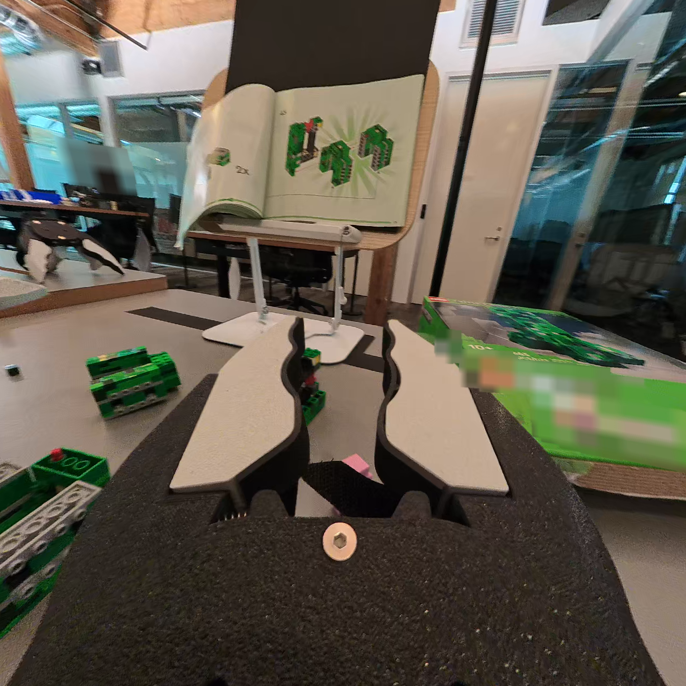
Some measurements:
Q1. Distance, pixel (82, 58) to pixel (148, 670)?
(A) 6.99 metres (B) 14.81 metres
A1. A

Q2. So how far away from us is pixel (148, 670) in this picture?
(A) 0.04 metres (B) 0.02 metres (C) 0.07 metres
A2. A

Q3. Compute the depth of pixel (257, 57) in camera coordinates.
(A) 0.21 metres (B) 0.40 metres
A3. B

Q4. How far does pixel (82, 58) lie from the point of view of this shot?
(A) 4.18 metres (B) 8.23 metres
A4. A

